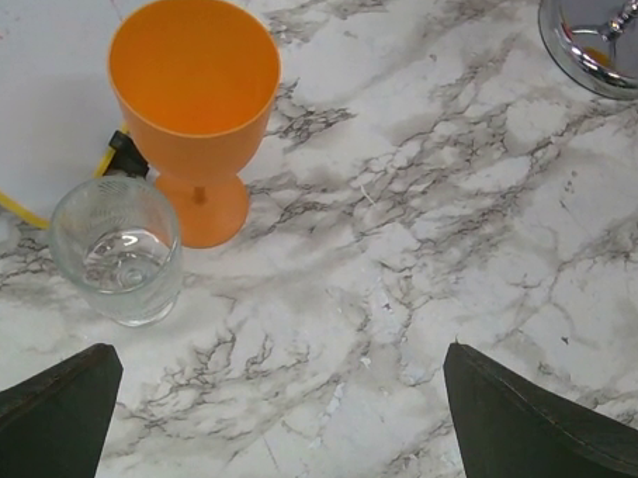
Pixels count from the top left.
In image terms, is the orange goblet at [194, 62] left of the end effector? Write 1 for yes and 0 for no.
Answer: 1
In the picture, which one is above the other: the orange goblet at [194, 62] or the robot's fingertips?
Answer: The orange goblet at [194, 62] appears above the robot's fingertips in the picture.
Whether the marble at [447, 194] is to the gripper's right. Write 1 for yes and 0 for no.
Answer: 1
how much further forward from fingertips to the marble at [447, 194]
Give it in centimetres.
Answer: 27.9 cm forward.
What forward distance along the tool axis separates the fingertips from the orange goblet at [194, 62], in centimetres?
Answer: 21.8 cm ahead.
